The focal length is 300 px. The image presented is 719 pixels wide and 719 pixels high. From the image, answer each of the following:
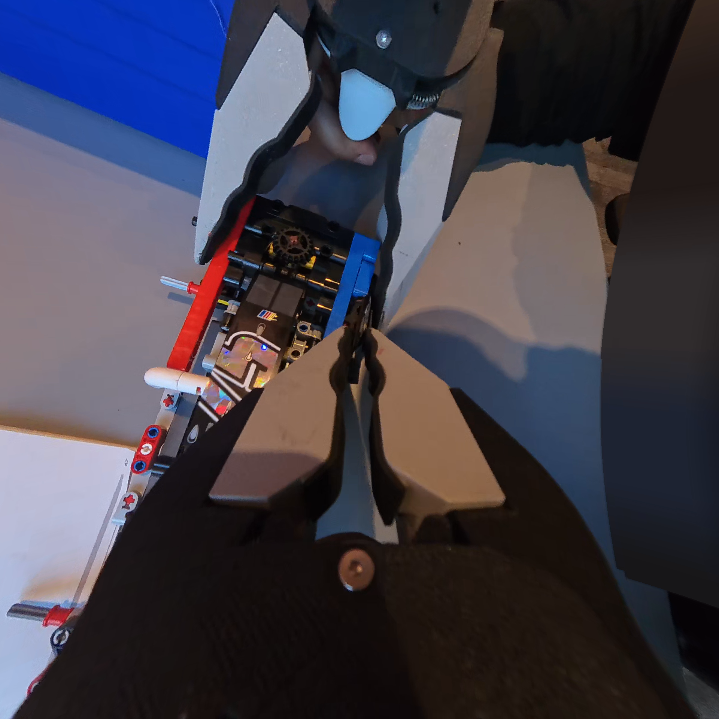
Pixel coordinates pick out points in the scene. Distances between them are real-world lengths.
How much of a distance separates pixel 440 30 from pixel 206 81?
118 mm

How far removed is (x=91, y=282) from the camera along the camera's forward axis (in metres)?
0.176

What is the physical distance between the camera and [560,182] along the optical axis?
0.992 feet

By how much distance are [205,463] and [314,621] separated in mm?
43

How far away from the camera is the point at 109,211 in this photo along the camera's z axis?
0.188 m

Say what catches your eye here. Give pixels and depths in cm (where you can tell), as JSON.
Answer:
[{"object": "blue bin", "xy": [97, 58], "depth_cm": 16.1}, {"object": "dark chair", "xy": [661, 311]}]

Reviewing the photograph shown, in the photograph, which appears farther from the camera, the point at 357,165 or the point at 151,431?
the point at 357,165

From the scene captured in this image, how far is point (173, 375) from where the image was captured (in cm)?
12.0

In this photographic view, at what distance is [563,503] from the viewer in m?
0.063

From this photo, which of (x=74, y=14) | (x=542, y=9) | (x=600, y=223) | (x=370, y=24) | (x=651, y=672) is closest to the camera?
(x=651, y=672)

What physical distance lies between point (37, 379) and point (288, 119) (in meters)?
0.181

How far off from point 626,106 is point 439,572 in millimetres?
389

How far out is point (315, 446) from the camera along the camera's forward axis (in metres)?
0.076

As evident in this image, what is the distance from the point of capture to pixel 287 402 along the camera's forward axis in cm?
8.9

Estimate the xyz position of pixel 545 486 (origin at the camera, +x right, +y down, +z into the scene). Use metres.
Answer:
(0.041, 0.028, 0.067)

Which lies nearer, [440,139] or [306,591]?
[306,591]

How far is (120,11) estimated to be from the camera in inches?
5.30

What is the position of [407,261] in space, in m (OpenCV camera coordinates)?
(0.023, -0.048, 0.146)
